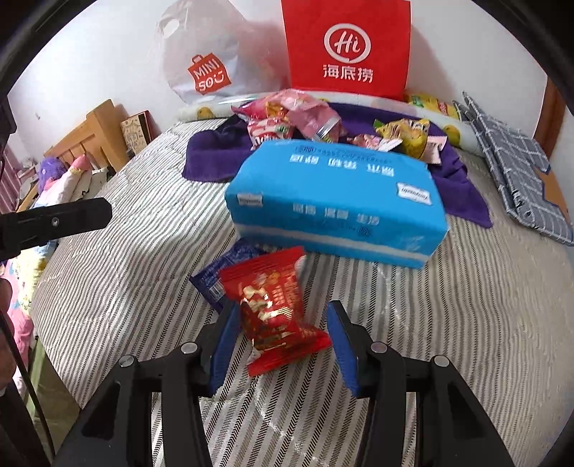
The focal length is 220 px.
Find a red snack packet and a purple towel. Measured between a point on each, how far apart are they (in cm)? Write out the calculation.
Red snack packet: pixel (264, 284), depth ≈ 12.9 cm
Purple towel: pixel (216, 155), depth ≈ 22.5 cm
Gap across the image ≈ 14.3 cm
Depth gap = 22.5 - 12.9 = 9.6 cm
Total distance = sqrt(gap across the image^2 + depth gap^2) = sqrt(14.3^2 + 9.6^2) = 17.2 cm
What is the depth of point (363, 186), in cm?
13.4
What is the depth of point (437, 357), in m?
0.062
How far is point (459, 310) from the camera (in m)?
0.131
